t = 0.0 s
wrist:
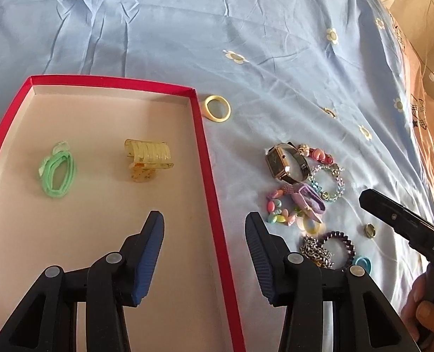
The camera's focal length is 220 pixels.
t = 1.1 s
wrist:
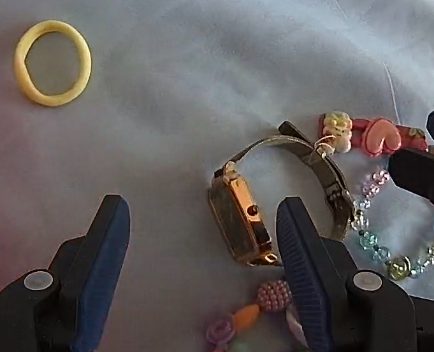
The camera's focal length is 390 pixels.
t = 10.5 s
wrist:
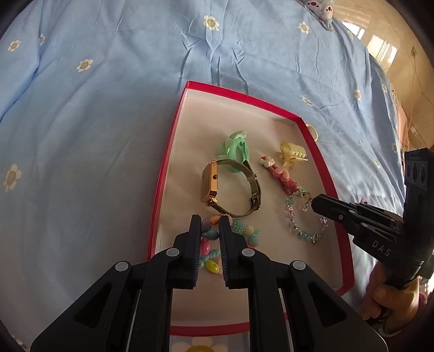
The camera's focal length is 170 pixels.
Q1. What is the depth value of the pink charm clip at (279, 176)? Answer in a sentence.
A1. In this image, the depth of the pink charm clip at (279, 176) is roughly 18.7 centimetres.

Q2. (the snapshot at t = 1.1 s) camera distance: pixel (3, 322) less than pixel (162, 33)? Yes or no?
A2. yes

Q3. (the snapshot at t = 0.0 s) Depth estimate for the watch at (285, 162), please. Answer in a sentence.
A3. Seen from the camera, the watch at (285, 162) lies at a depth of 24.0 centimetres.

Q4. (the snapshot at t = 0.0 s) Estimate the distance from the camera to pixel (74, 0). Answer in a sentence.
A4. Seen from the camera, pixel (74, 0) lies at a depth of 22.3 centimetres.

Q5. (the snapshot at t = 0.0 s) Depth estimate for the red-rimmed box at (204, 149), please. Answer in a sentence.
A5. The scene depth at the red-rimmed box at (204, 149) is 20.8 centimetres.

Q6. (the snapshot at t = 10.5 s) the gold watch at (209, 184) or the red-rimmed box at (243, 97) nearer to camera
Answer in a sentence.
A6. From the camera's viewpoint, the closer of the gold watch at (209, 184) and the red-rimmed box at (243, 97) is the gold watch.

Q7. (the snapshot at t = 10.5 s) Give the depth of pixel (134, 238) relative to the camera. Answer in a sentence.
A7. In camera coordinates, pixel (134, 238) has a depth of 12.1 centimetres.

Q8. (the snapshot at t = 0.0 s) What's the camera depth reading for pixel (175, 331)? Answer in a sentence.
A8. Pixel (175, 331) has a depth from the camera of 13.6 centimetres.

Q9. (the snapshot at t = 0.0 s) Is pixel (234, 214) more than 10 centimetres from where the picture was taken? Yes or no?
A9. yes

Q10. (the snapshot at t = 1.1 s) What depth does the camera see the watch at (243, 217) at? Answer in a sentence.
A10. The image puts the watch at (243, 217) at a depth of 14.1 centimetres.

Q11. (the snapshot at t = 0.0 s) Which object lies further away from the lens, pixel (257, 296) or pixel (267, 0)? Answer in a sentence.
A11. Of pixel (257, 296) and pixel (267, 0), the more distant from the viewpoint is pixel (267, 0).

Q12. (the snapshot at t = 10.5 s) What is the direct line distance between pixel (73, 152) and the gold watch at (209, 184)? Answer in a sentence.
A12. Pixel (73, 152) and the gold watch at (209, 184) sit about 17.4 centimetres from each other.

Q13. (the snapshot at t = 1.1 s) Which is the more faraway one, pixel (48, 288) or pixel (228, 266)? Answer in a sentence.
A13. Out of pixel (48, 288) and pixel (228, 266), the one further from the camera is pixel (228, 266).

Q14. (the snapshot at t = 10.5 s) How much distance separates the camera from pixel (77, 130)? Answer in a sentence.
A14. The distance from the camera to pixel (77, 130) comes out to 17.3 centimetres.

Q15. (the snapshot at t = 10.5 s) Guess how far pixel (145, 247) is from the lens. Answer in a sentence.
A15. Relative to the camera, pixel (145, 247) sits at a depth of 11.9 centimetres.

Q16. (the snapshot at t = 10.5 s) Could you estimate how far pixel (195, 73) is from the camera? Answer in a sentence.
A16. Relative to the camera, pixel (195, 73) sits at a depth of 31.5 centimetres.

